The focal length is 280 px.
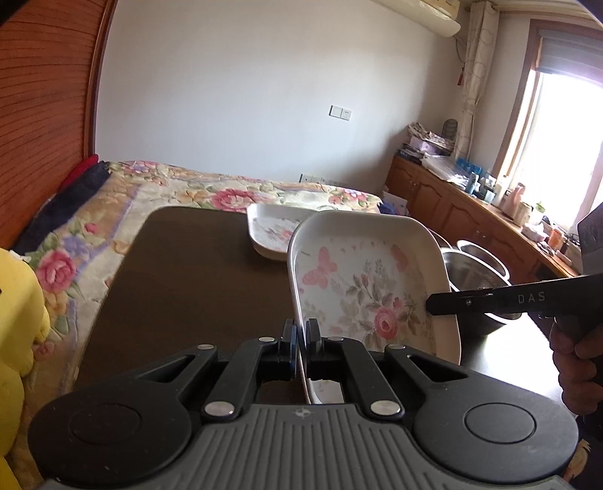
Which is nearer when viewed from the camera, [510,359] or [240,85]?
[510,359]

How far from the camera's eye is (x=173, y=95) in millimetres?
1602

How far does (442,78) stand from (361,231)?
2.609 metres

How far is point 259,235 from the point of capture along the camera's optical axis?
410mm

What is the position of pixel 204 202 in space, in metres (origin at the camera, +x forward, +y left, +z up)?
(1.047, 0.395, 0.226)

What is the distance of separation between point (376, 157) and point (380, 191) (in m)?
0.310

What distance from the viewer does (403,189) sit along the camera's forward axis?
85.74 inches

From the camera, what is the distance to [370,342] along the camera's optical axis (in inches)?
7.19

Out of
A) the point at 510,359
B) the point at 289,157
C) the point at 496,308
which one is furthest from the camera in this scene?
the point at 289,157

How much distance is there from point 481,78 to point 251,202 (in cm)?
207.8

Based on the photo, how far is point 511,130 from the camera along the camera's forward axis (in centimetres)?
146.8

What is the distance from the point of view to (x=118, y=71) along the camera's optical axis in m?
1.341

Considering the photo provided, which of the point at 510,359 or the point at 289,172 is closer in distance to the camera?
the point at 510,359

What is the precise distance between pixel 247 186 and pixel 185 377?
1.305 meters

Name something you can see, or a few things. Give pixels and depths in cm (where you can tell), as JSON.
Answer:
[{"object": "floral cover", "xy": [158, 192], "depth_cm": 99.6}, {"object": "table", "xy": [189, 279], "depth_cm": 29.5}, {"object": "yellow plush toy", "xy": [15, 320]}]

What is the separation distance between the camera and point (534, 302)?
0.399 ft

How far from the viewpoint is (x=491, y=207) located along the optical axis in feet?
4.874

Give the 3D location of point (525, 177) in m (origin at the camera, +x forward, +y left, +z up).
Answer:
(1.523, -1.650, 0.608)
